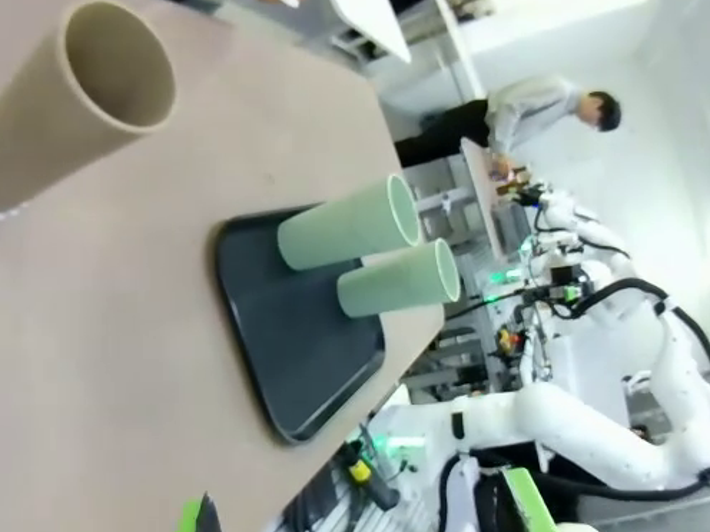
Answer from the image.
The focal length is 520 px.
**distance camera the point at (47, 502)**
Looks like 285mm.

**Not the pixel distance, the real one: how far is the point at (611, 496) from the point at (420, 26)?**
It comes to 3765mm.

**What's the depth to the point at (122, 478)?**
It's about 349mm away.

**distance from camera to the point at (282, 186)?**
685mm or so.

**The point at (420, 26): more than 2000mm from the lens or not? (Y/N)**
Y

